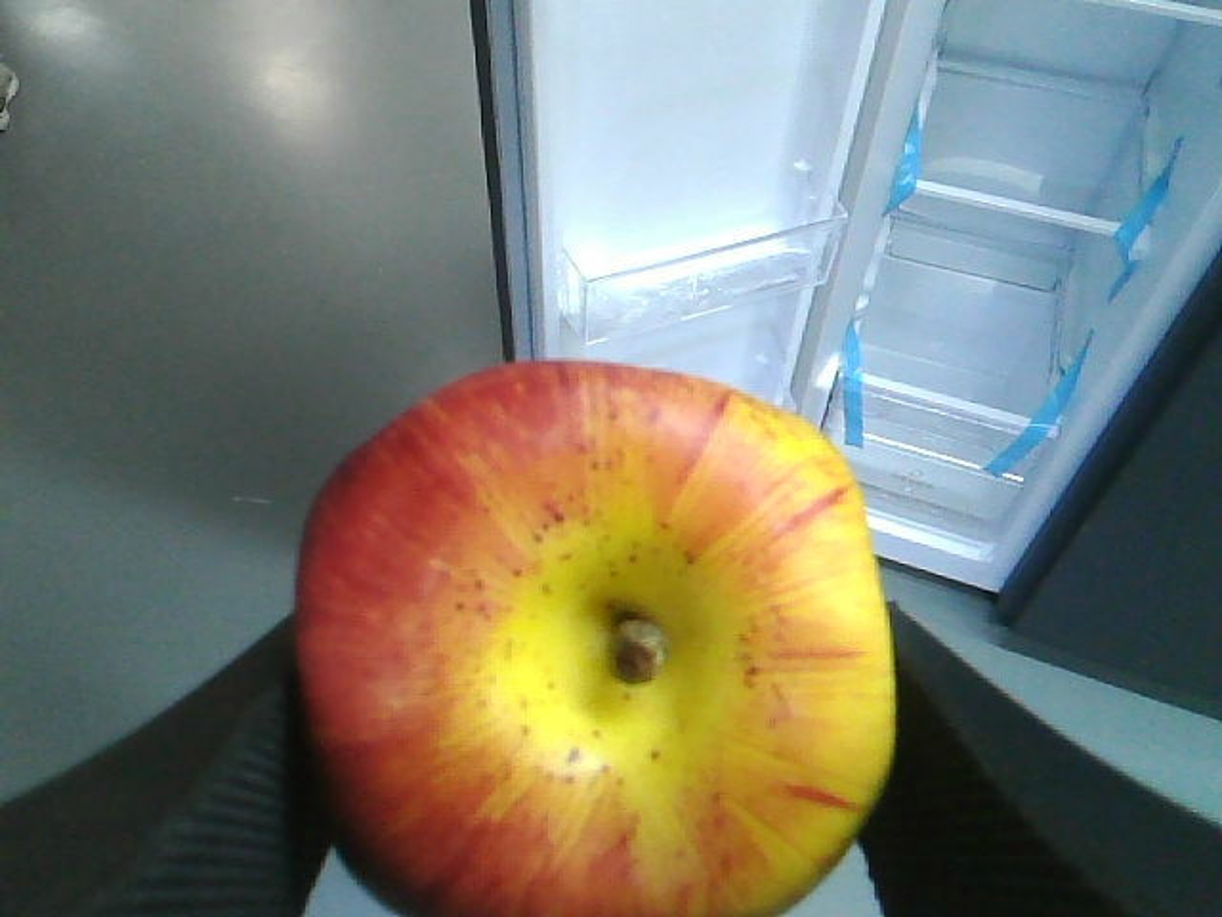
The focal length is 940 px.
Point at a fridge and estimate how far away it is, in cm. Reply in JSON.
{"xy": [919, 220], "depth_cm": 154.6}
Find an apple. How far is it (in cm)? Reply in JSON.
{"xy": [592, 619], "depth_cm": 9.9}
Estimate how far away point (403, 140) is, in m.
2.30
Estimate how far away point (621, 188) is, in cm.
85.7
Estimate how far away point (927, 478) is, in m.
1.41
